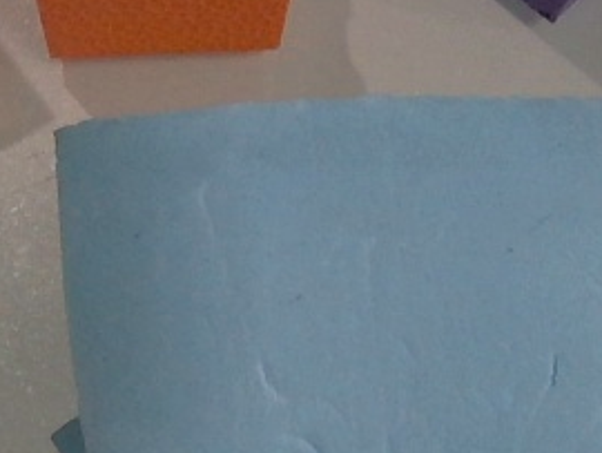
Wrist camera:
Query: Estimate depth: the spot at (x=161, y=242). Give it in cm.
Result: 7.1
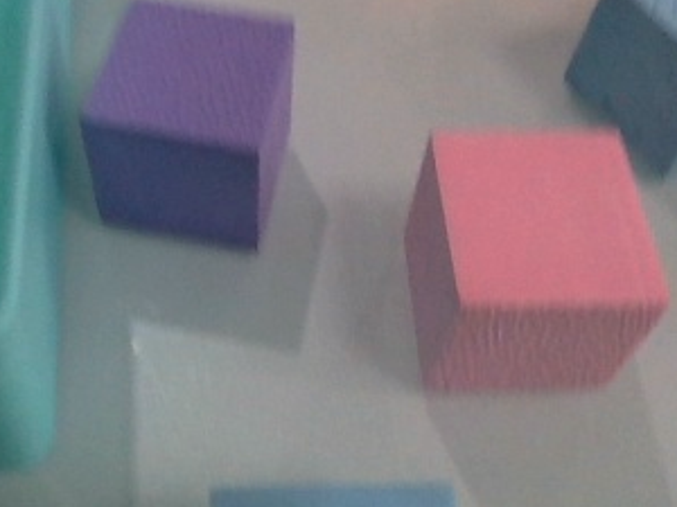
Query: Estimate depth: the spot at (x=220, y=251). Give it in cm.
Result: 32.6
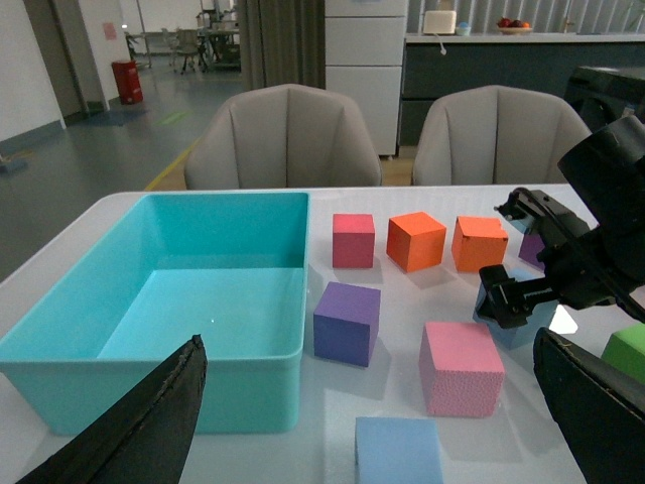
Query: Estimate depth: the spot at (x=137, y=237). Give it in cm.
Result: 53.7
